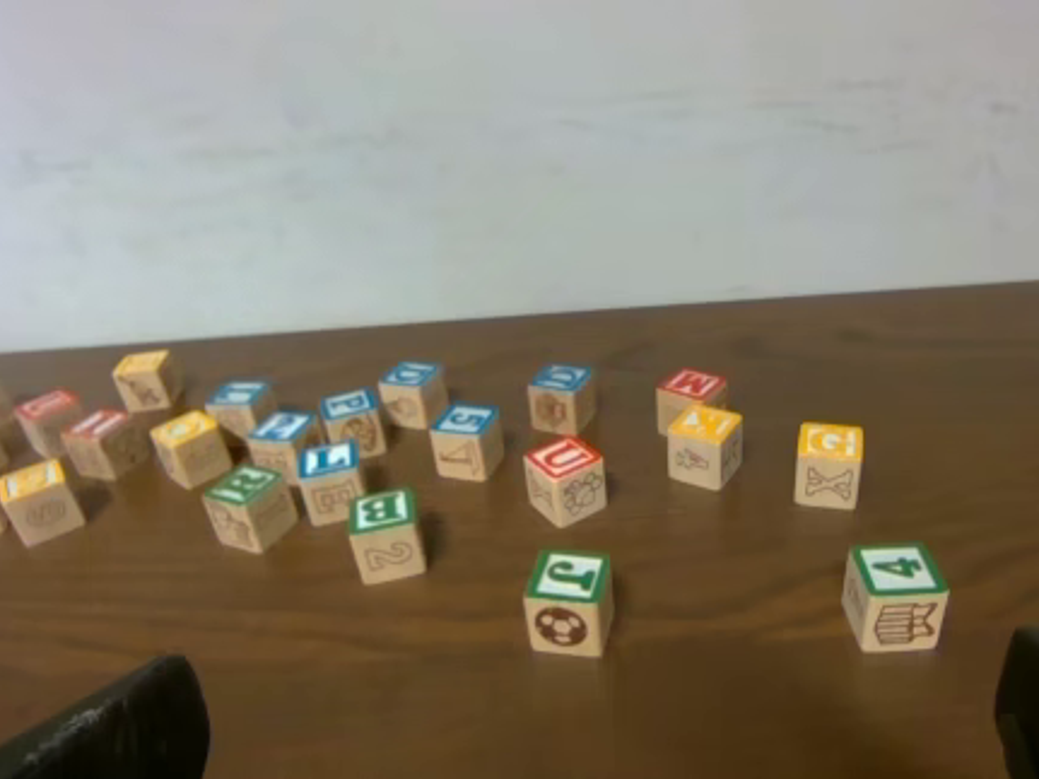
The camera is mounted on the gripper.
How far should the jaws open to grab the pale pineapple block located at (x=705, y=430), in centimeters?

3.7 cm

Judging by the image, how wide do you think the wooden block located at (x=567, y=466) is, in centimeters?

4.3 cm

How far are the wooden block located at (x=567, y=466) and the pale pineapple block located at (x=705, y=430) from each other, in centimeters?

7.4 cm

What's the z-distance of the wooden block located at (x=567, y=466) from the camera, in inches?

15.1 in

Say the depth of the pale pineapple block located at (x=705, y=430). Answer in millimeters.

402 mm

